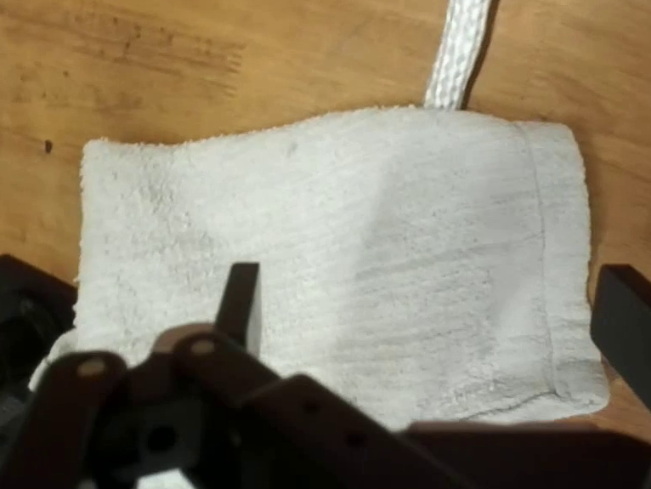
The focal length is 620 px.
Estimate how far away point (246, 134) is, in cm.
24.6
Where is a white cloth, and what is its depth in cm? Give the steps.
Location: (318, 213)
Edge pixels: (78, 286), (590, 257)
Size in pixels = √((590 − 78)² + (286 − 257)²) = 513 px
Physical size ≈ 20.3 cm
Depth = focal length × physical size ÷ size in pixels = 620 × 20.3 ÷ 513 = 24.5 cm
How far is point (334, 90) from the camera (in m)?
0.237
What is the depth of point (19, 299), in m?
0.330
